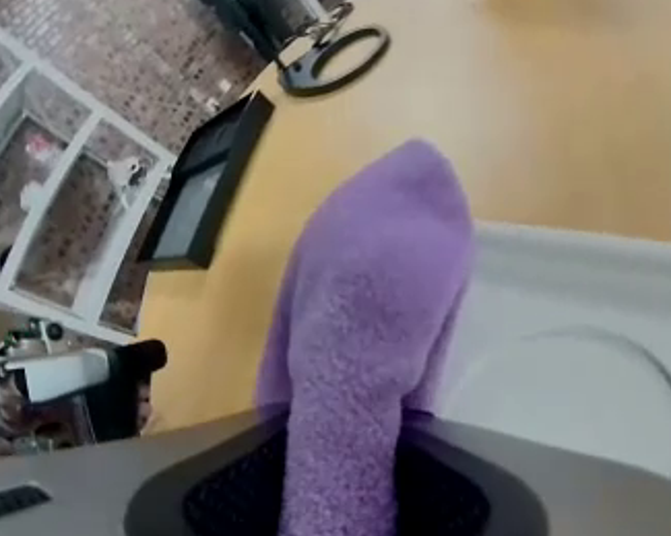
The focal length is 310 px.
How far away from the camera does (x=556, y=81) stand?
7.70 inches

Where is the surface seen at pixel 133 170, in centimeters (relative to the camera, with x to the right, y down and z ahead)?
(-107.9, -51.0, 144.1)

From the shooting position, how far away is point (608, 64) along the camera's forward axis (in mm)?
171

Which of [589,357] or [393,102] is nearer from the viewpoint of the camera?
[589,357]

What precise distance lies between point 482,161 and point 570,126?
0.07 metres

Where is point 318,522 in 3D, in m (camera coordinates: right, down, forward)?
(-0.004, 0.065, 0.067)

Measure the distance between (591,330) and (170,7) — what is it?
3.14m

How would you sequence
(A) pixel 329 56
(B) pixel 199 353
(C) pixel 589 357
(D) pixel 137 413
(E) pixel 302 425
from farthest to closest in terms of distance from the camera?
(A) pixel 329 56
(B) pixel 199 353
(D) pixel 137 413
(C) pixel 589 357
(E) pixel 302 425

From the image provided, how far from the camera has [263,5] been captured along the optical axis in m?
1.85

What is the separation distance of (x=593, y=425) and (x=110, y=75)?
2.71 m

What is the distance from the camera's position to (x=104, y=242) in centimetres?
160.9

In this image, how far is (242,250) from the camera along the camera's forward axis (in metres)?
0.36

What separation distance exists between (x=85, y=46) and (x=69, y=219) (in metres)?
1.22

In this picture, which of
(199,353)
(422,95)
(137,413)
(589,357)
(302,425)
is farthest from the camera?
(199,353)

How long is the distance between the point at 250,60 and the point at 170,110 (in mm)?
990

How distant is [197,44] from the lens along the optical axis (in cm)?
211.0

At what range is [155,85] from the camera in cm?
193.1

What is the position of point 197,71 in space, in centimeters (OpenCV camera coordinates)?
(-114.5, -160.5, 215.4)

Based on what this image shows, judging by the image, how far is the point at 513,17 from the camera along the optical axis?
248mm

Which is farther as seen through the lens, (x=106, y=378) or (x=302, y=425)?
(x=106, y=378)

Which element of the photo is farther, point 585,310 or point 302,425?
point 585,310

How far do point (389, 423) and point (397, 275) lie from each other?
4.1 cm

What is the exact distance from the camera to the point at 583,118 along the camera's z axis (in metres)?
0.17
